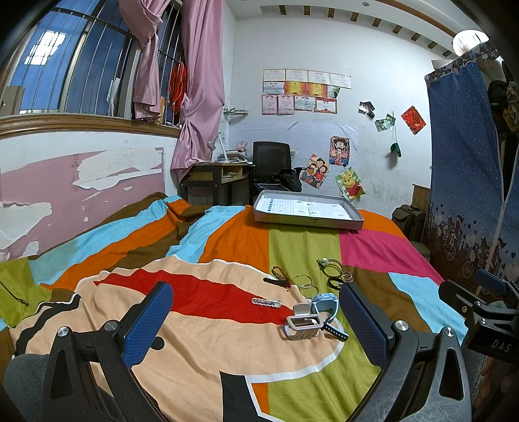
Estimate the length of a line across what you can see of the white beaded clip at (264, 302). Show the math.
Actual size ≈ 5.7 cm
Edge pixels: (251, 301), (281, 304)
Size in pixels = √((281 - 251)² + (304 - 301)²) = 30 px
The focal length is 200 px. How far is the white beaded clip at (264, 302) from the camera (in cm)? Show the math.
Distance from the camera = focal length · actual size / size in pixels = 200 · 5.7 / 30 = 38.0 cm
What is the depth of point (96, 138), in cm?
66.2
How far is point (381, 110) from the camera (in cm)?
184.6
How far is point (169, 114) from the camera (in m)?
1.26
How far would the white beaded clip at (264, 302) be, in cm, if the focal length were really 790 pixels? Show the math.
Distance from the camera = focal length · actual size / size in pixels = 790 · 5.7 / 30 = 150.1 cm
